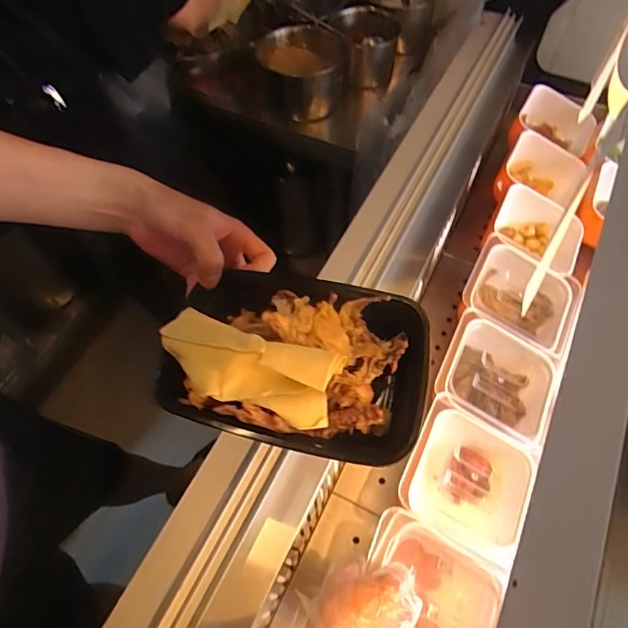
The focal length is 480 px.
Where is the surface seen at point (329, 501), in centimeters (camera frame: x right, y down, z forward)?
(2.3, 27.1, 69.7)

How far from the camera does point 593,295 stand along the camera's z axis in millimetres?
303

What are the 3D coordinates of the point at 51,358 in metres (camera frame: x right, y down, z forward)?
(-0.754, 0.128, 1.400)

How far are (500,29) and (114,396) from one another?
1.434 metres

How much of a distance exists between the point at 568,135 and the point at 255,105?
2.413ft

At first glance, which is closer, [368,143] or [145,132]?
[145,132]

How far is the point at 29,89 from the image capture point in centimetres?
73.4

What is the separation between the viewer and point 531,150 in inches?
40.17

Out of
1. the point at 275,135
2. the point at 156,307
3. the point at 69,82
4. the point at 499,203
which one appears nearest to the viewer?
the point at 69,82

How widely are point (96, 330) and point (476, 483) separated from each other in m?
1.156

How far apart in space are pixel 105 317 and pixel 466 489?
1.126 meters

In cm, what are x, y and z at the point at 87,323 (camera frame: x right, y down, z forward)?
(-64.8, 2.7, 139.1)

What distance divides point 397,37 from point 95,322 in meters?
1.126

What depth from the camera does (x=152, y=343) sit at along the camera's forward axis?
4.647 feet

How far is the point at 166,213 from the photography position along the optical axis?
41.8 centimetres

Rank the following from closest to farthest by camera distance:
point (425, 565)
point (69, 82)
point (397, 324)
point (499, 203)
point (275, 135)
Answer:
1. point (397, 324)
2. point (425, 565)
3. point (69, 82)
4. point (499, 203)
5. point (275, 135)

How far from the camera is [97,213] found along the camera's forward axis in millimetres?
426

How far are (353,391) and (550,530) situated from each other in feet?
0.750

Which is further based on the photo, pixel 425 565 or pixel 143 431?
pixel 143 431

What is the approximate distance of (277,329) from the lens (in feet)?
1.271

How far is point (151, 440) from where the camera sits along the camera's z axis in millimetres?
1487

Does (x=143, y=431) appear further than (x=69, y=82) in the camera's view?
Yes

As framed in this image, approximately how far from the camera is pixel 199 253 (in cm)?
41.4
